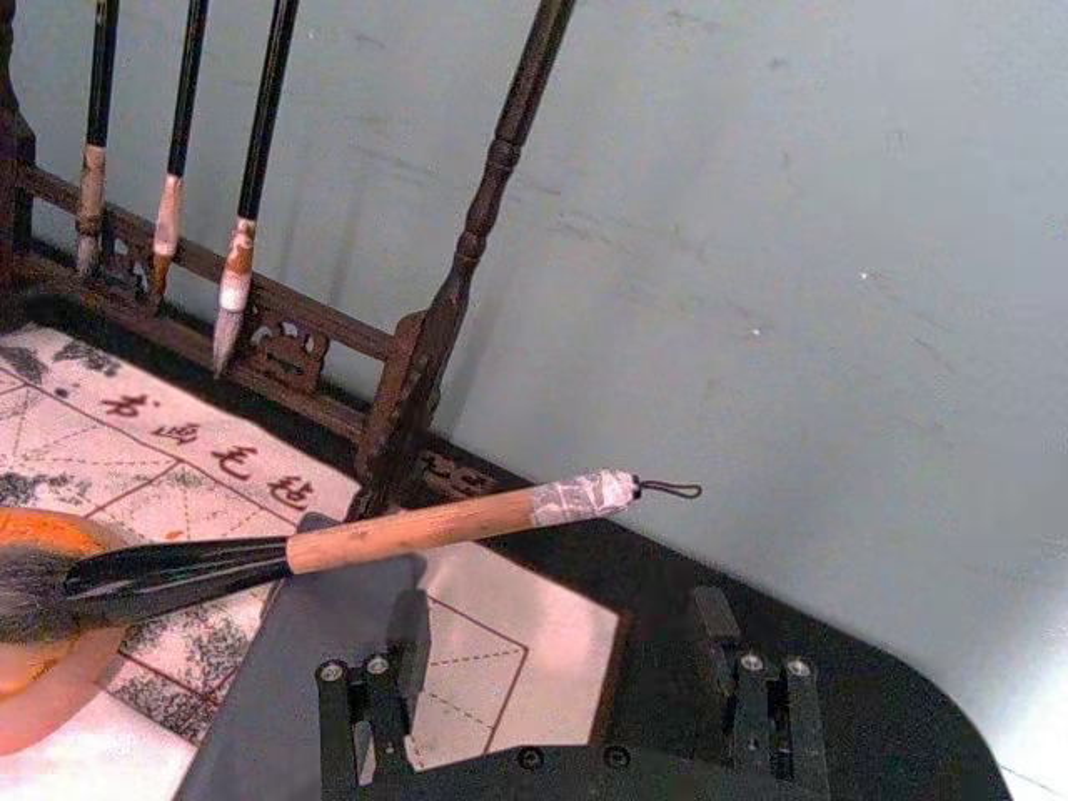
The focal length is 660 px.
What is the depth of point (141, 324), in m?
0.34
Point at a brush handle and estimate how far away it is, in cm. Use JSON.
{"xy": [603, 493], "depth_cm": 20.9}
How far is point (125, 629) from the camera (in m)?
0.25
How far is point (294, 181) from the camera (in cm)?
43.5
